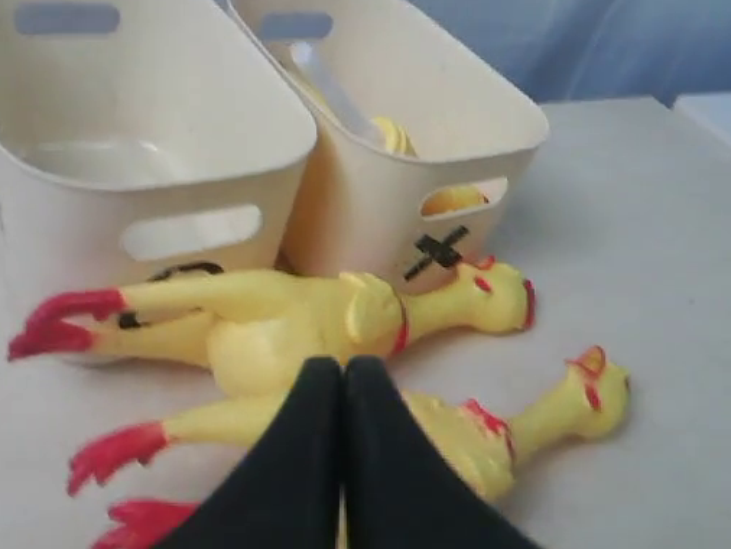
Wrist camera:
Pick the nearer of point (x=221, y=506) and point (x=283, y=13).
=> point (x=221, y=506)
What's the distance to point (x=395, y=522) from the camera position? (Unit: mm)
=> approximately 73 mm
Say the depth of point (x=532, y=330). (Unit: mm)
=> approximately 560 mm
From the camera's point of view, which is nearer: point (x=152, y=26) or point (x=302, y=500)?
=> point (x=302, y=500)
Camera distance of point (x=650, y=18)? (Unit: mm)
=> approximately 1035 mm
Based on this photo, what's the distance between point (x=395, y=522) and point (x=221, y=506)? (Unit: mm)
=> approximately 18 mm
